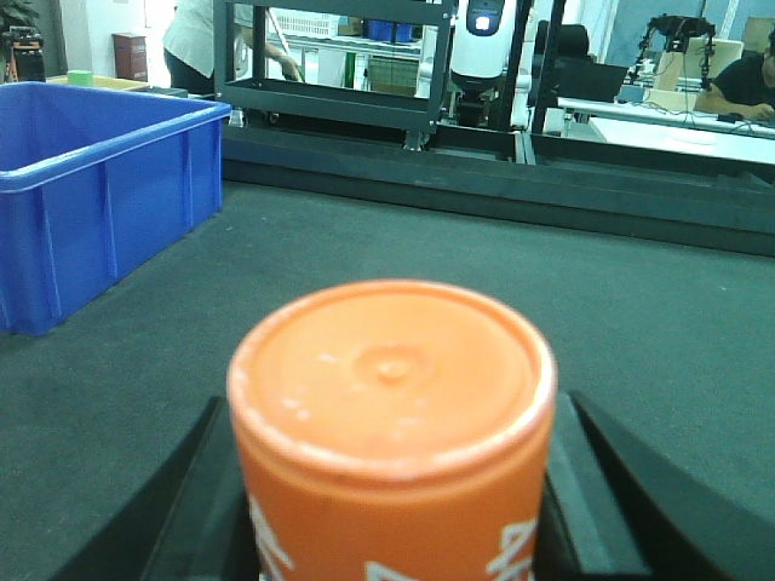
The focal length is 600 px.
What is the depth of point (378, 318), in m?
0.092
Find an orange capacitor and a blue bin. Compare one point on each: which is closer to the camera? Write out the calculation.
Orange capacitor: pixel (391, 402), depth ~ 7.5 cm
Blue bin: pixel (112, 172), depth ~ 66.7 cm
Compare the depths: 7.5 < 66.7
Answer: orange capacitor
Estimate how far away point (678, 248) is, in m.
1.020
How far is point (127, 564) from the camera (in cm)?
7.0
